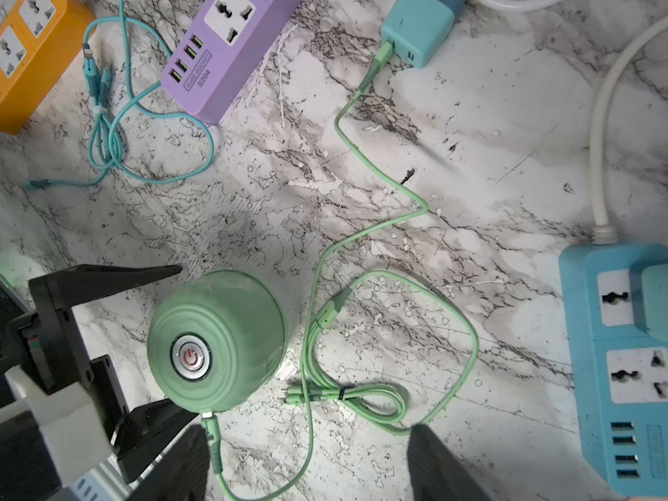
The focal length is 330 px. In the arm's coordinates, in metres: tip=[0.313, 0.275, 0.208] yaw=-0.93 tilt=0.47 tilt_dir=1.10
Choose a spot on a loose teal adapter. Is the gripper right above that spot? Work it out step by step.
Loose teal adapter: pixel (415, 23)
Spot straight below the gripper: (359, 312)
Gap right in the image ≈ 0.039 m
Gap up in the image ≈ 0.204 m
Image right, in the arm's axes = (cos(yaw), sin(yaw)) = (cos(-0.93), sin(-0.93)) = (0.598, -0.802)
Image up, in the arm's axes = (-sin(yaw), cos(yaw)) = (0.802, 0.598)
Move = gap right · image right + gap up · image up = 0.039 · (0.598, -0.802) + 0.204 · (0.802, 0.598) = (0.187, 0.091) m
New position = tip + move = (0.313, 0.275) + (0.187, 0.091) = (0.500, 0.366) m
Length of the move = √(0.187² + 0.091²) = 0.208 m
Lined up (within 0.02 m)? 0.208 ≥ 0.02, so no
